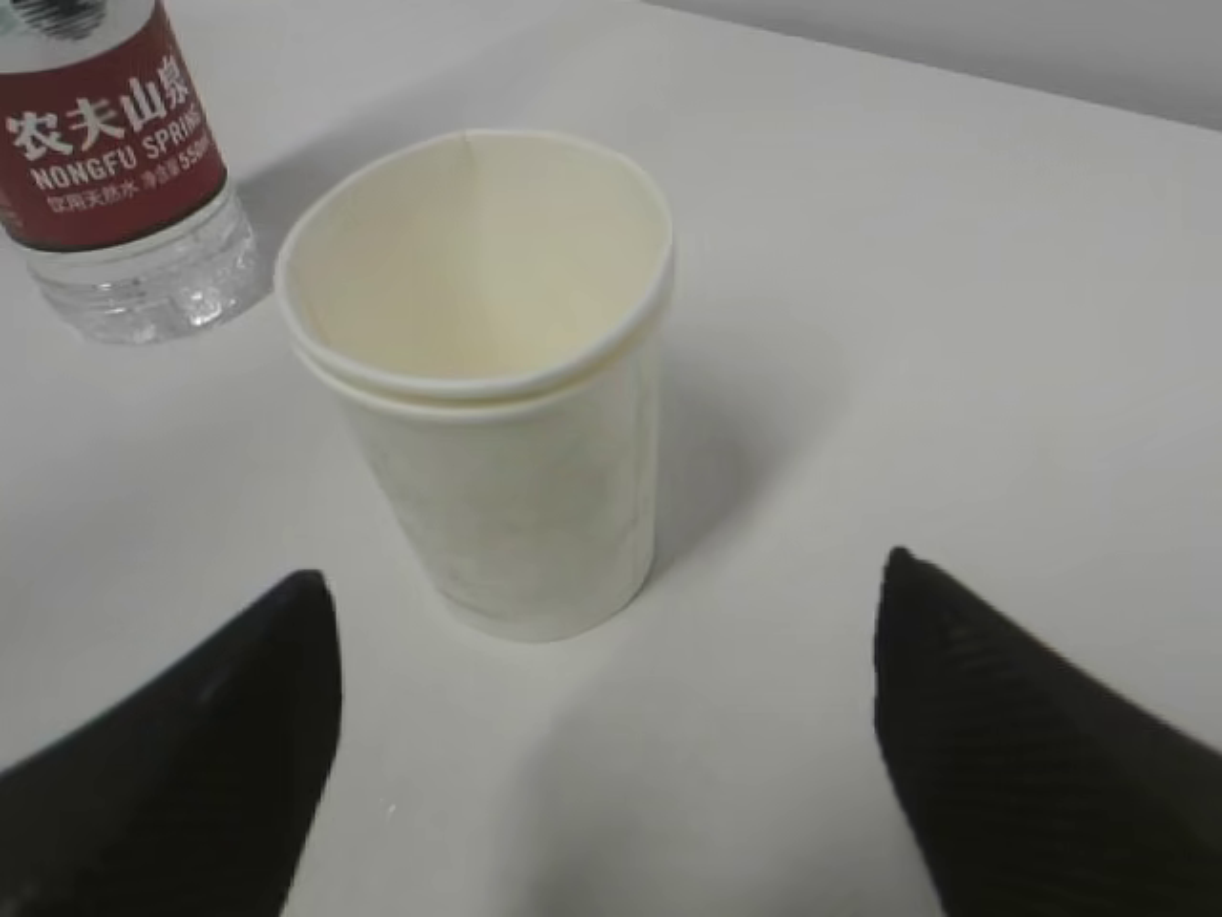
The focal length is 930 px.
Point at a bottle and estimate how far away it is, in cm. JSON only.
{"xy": [121, 209], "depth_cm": 25.3}
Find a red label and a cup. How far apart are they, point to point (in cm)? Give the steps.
Red label: at (107, 151), depth ≈ 24.4 cm
Cup: at (478, 287), depth ≈ 19.7 cm
Offset in the image plane ≈ 11.0 cm
Depth offset = 24.4 - 19.7 = 4.7 cm
Distance = sqrt(offset in the image plane^2 + depth offset^2) = sqrt(11.0^2 + 4.7^2) = 12.0 cm
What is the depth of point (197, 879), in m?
0.08
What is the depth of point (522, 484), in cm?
15.1
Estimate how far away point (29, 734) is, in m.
0.20
